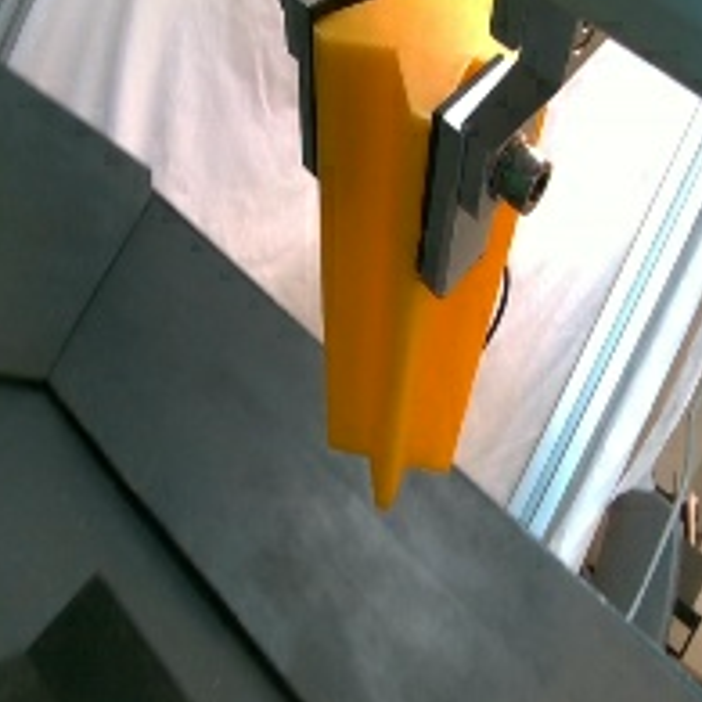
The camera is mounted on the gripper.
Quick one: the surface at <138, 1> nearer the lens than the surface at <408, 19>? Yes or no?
No
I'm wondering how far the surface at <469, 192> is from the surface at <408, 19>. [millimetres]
38 mm
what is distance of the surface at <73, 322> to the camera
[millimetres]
516 mm
